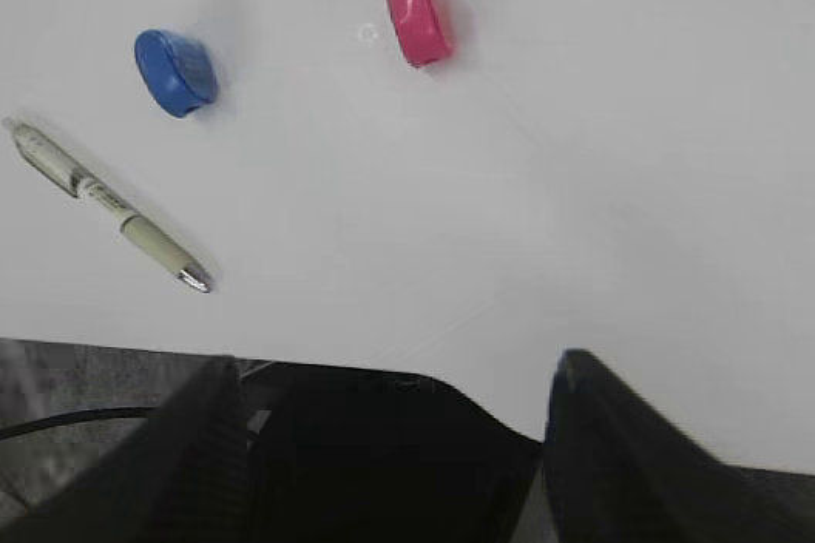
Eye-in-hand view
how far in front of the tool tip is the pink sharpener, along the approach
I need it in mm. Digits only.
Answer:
213
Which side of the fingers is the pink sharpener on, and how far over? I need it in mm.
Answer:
right: 16
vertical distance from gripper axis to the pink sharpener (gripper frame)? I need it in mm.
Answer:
up: 20
